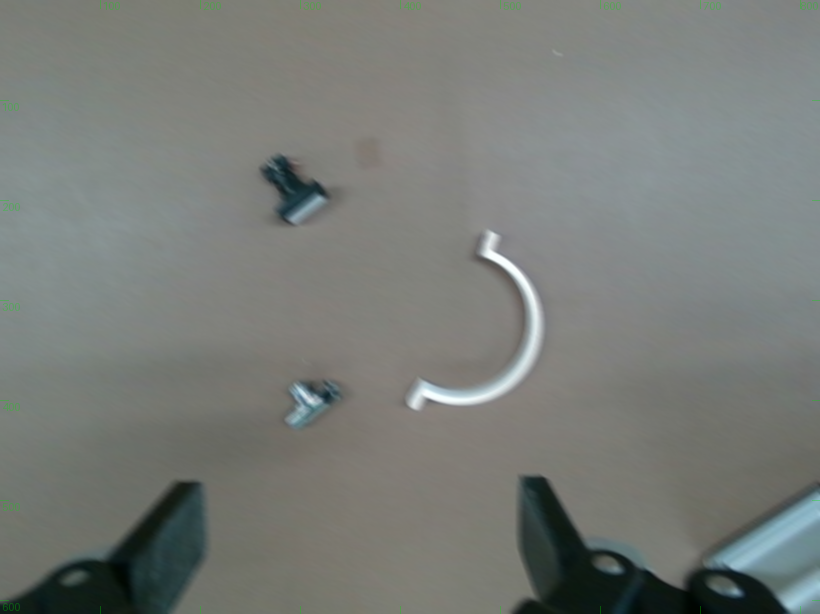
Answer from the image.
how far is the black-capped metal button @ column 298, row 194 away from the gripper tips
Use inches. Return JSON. {"estimate_in": 15.6}
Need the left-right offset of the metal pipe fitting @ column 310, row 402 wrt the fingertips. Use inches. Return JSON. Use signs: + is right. {"right_in": -3.1}
